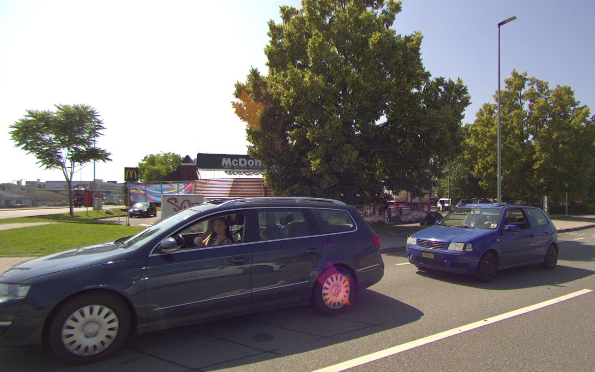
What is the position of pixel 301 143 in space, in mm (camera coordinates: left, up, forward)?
(-176, 1644, 13473)

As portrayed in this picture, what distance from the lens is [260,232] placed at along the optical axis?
5.01m

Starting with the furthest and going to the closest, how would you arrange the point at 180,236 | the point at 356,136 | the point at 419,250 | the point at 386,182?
the point at 386,182 > the point at 356,136 > the point at 419,250 > the point at 180,236

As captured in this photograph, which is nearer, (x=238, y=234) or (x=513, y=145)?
(x=238, y=234)

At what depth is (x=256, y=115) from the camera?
1434 centimetres

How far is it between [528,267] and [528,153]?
2216 centimetres

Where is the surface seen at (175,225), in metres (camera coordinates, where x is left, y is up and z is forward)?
(1.31, -0.40, 3.55)

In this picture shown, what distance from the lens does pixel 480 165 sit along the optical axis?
87.0 ft

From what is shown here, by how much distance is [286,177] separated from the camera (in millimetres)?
14451

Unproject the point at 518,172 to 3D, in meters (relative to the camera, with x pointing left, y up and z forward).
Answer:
(-17.20, 0.98, 25.52)

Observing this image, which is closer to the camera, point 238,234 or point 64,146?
point 238,234

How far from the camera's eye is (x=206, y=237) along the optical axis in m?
4.74

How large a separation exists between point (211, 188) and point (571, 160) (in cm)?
2546

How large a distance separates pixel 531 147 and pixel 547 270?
22944 mm

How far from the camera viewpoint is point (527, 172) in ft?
81.1

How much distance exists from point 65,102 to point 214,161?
504 inches

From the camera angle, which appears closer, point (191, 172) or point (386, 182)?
point (386, 182)

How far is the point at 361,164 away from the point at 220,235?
1088cm

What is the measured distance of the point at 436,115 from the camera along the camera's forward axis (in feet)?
40.6

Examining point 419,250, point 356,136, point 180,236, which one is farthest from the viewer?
point 356,136

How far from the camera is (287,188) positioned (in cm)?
1661

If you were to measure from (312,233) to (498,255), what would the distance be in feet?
13.6

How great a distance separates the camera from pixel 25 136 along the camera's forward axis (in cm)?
2587
